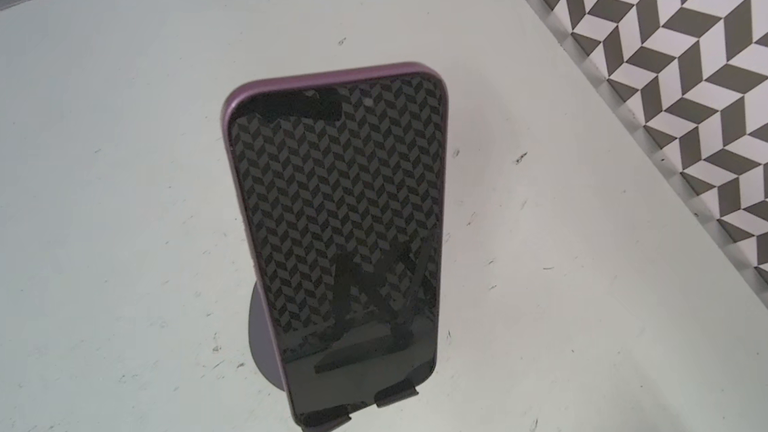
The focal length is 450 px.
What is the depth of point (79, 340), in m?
0.229
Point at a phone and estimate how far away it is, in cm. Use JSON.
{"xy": [336, 142], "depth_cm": 14.3}
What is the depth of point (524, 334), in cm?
30.7
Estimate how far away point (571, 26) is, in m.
0.405
